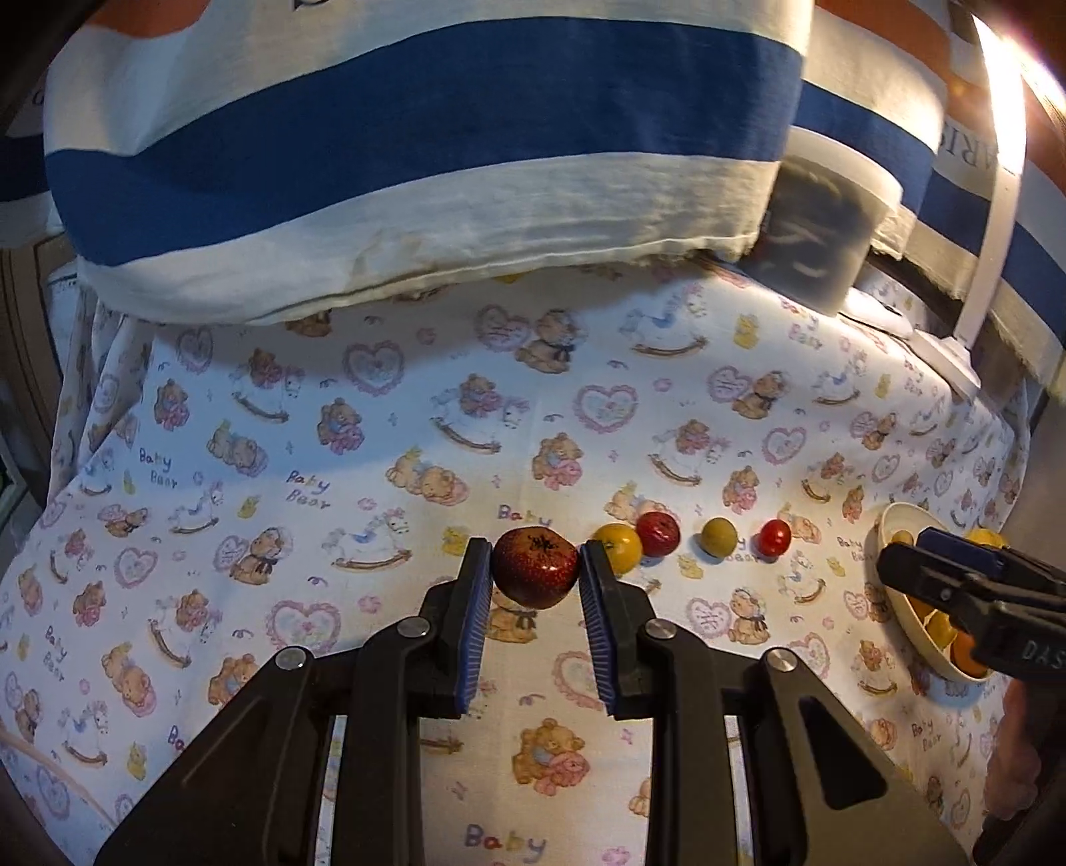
A robot reported the small red fruit seen at (534, 563) as the less distant object compared with the small red tomato seen at (660, 533). Was that report accurate? Answer: yes
If someone wrongly assumed the small red fruit seen at (534, 563) and the small red tomato seen at (660, 533) were equally far from the camera, would they overestimate or underestimate how big the small red fruit seen at (534, 563) is compared with the small red tomato seen at (660, 533)? Answer: overestimate
